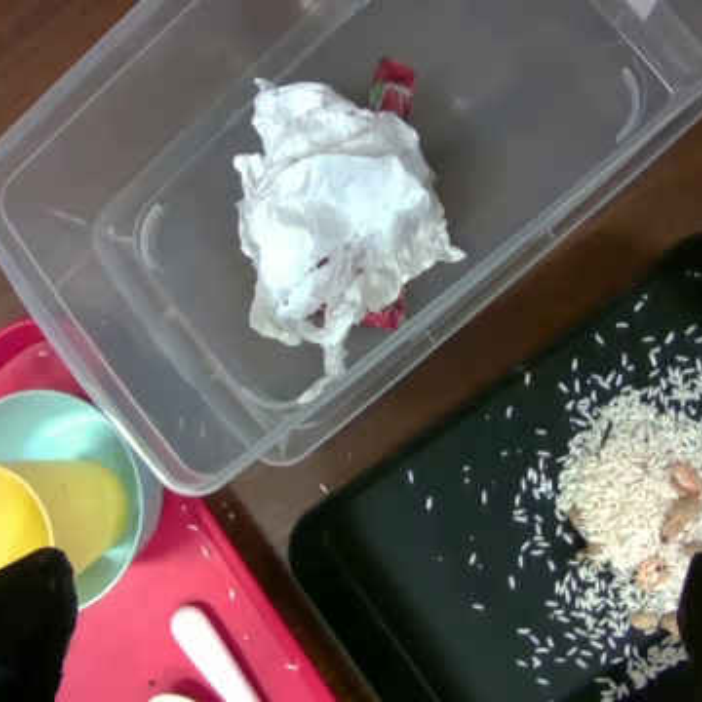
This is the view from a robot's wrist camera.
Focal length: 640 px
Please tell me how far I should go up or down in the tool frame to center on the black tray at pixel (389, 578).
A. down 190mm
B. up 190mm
A

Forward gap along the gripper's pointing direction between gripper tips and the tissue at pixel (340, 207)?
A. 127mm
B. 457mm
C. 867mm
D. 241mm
D

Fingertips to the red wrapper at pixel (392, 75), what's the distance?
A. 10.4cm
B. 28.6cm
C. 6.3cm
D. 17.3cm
B

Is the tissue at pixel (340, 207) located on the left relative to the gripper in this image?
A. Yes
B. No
A

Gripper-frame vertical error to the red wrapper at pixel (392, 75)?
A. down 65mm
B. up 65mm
B

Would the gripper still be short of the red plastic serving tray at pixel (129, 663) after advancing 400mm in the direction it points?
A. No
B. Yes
A

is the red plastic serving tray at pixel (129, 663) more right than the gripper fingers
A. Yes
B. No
B

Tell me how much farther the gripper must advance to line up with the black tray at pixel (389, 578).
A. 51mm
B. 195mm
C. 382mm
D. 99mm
B

